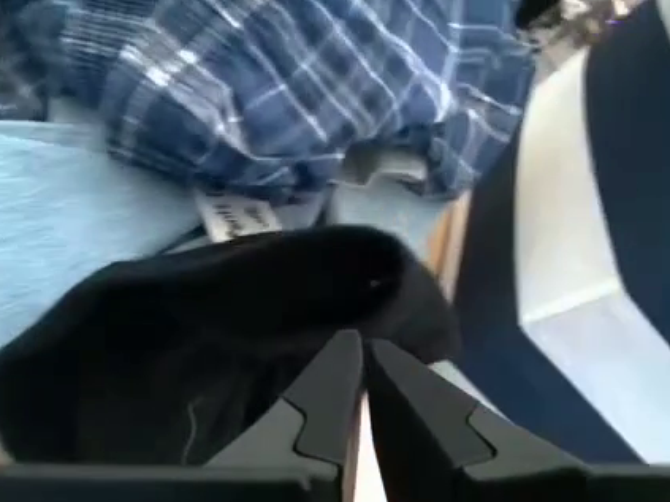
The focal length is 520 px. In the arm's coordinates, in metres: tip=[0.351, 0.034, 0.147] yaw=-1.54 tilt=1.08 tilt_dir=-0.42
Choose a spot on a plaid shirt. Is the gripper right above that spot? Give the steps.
Plaid shirt: pixel (238, 84)
Spot straight below the gripper: (178, 442)
Offset right in the image ≈ -0.022 m (measured parallel to the ground, though from here the point appears right of the landing spot)
Offset up in the image ≈ 0.102 m
Image right, in the arm's axes = (cos(yaw), sin(yaw)) = (cos(-1.54), sin(-1.54)) = (0.031, -1.000)
Image up, in the arm's axes = (-sin(yaw), cos(yaw)) = (1.000, 0.031)
Move = offset right · image right + offset up · image up = -0.022 · (0.031, -1.000) + 0.102 · (1.000, 0.031) = (0.101, 0.025) m
New position = tip + move = (0.351, 0.034) + (0.101, 0.025) = (0.452, 0.059) m
Length of the move = √(0.101² + 0.025²) = 0.104 m
Lined up (within 0.02 m)? 0.104 ≥ 0.02, so no
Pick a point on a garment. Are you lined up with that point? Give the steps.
Garment: pixel (160, 357)
Spot straight below the gripper: (178, 442)
Offset right in the image ≈ -0.013 m
Offset up in the image ≈ 0.022 m
Image right, in the arm's axes = (cos(yaw), sin(yaw)) = (cos(-1.54), sin(-1.54)) = (0.031, -1.000)
Image up, in the arm's axes = (-sin(yaw), cos(yaw)) = (1.000, 0.031)
Move = offset right · image right + offset up · image up = -0.013 · (0.031, -1.000) + 0.022 · (1.000, 0.031) = (0.022, 0.014) m
New position = tip + move = (0.351, 0.034) + (0.022, 0.014) = (0.373, 0.048) m
Length of the move = √(0.022² + 0.014²) = 0.026 m
Lined up (within 0.02 m)? 0.026 ≥ 0.02, so no
